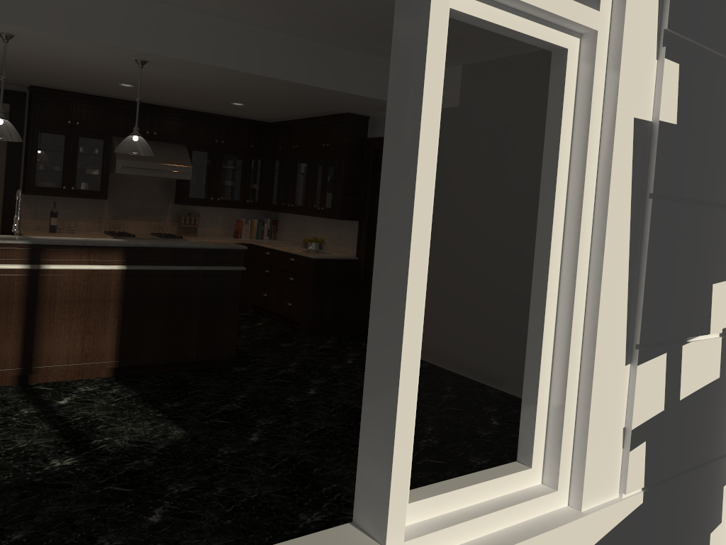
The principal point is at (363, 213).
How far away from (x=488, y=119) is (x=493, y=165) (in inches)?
17.6

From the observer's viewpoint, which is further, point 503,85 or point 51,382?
point 503,85

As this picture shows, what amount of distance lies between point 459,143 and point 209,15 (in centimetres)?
261

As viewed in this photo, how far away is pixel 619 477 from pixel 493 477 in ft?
1.80

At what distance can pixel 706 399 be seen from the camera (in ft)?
8.40

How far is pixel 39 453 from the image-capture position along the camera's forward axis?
354 cm

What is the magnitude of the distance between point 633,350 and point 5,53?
4661 mm

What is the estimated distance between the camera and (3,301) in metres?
4.50

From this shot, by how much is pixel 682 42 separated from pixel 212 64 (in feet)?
12.6

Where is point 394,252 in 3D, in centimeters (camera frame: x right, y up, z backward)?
(9, -11, -170)

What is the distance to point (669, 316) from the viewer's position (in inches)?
91.6

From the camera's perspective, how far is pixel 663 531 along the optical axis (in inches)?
95.0

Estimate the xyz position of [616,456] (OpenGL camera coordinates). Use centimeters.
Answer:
(89, -86, -221)

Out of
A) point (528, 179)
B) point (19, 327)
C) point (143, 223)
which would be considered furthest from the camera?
point (143, 223)

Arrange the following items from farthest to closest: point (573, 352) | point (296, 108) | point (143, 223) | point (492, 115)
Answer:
point (143, 223) → point (296, 108) → point (492, 115) → point (573, 352)

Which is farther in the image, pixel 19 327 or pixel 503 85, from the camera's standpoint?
pixel 503 85

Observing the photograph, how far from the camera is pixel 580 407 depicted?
6.96ft

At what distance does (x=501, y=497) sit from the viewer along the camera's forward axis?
79.2 inches

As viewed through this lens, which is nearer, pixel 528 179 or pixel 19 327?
pixel 19 327

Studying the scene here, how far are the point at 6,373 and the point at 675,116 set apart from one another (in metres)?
4.61

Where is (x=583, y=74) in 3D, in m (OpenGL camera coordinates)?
(0.74, 0.47, -2.11)

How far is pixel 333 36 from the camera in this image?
552 cm

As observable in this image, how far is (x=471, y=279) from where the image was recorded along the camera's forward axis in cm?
593
